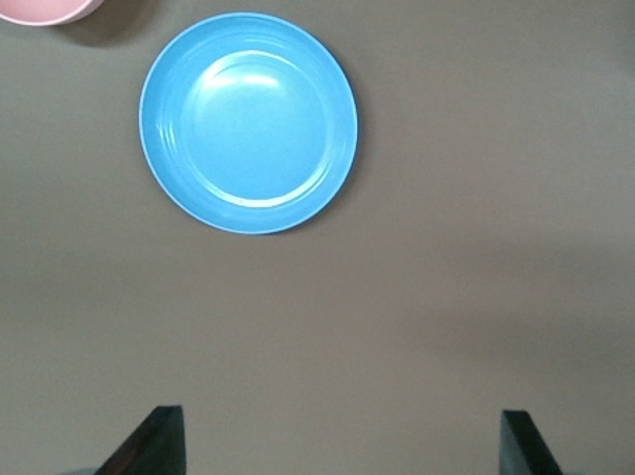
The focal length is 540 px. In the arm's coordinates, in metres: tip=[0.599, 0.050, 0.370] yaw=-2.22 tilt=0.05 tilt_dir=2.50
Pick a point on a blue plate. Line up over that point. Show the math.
Blue plate: at (248, 120)
Going straight down, the gripper lands at: (368, 225)
Offset right in the image ~ -0.111 m
Offset up in the image ~ 0.104 m
Image right, in the arm's axes = (cos(yaw), sin(yaw)) = (cos(-2.22), sin(-2.22)) = (-0.605, -0.797)
Image up, in the arm's axes = (-sin(yaw), cos(yaw)) = (0.797, -0.605)
Move = offset right * image right + offset up * image up = -0.111 * (-0.605, -0.797) + 0.104 * (0.797, -0.605) = (0.150, 0.026) m
Target = tip + move = (0.599, 0.050) + (0.150, 0.026) = (0.749, 0.076) m
Length of the move = sqrt(0.150**2 + 0.026**2) = 0.152 m
Lined up to begin with (within 0.02 m)? 0.152 >= 0.02, so no
